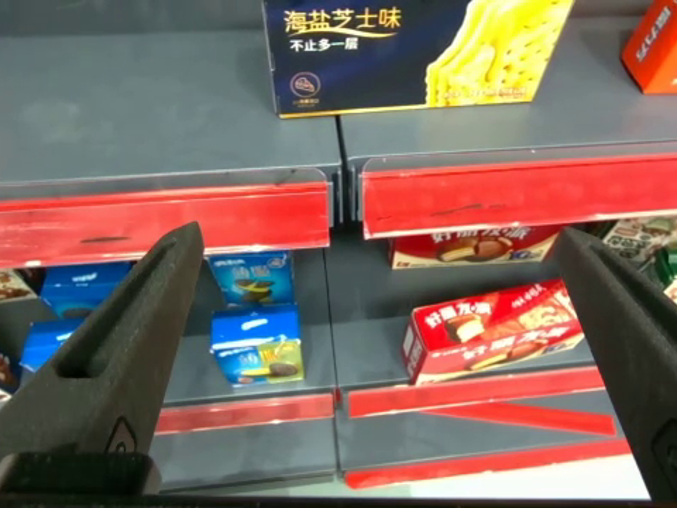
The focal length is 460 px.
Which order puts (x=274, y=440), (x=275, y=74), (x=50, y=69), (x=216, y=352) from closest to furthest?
(x=275, y=74), (x=50, y=69), (x=216, y=352), (x=274, y=440)

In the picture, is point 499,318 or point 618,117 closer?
point 618,117

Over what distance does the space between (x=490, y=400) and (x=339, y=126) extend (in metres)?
0.473

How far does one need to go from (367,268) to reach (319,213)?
44.0 cm

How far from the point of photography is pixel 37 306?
653mm

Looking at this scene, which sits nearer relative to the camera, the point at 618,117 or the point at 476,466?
the point at 618,117

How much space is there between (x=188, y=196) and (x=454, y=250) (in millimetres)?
494

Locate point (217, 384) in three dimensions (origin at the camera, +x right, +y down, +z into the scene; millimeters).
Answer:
(-155, 168, 591)

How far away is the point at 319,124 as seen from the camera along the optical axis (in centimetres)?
26.8

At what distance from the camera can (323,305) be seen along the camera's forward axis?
660 millimetres

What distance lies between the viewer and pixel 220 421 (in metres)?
0.592

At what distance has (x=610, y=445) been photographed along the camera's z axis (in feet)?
3.102

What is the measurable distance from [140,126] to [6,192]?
7.8 cm

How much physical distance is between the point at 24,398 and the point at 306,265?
624mm

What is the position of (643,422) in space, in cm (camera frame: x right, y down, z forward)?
(5.8, 3.2, 8.5)

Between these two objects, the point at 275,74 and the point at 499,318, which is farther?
the point at 499,318

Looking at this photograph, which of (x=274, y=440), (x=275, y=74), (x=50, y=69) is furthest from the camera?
(x=274, y=440)

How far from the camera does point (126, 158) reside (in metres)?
0.255

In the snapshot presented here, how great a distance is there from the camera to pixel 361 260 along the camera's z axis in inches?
27.48

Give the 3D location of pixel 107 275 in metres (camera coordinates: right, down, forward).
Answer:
(-0.298, 0.028, 0.597)

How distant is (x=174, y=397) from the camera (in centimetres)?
58.3

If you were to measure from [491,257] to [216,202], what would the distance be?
21.10 inches

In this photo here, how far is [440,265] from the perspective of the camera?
27.53 inches
